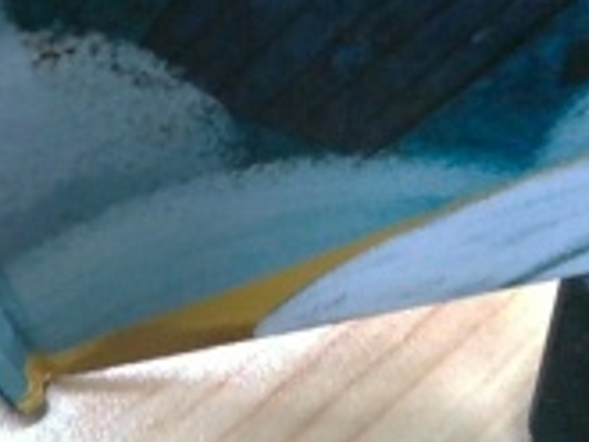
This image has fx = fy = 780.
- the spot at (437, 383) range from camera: 11 cm
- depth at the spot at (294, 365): 11 cm
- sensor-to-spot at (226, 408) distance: 10 cm
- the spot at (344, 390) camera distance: 11 cm
